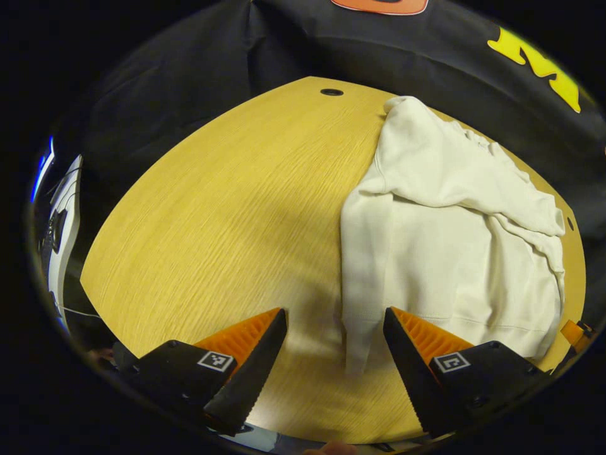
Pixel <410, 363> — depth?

8.3 cm

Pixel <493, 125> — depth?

27.7 cm

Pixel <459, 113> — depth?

33.2 cm

